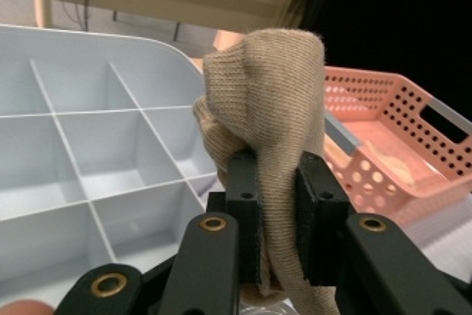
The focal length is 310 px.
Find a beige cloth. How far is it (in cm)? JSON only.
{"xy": [259, 110], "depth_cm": 9.4}
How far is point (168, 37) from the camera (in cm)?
220.8
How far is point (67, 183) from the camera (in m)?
0.208
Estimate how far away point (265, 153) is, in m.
0.099
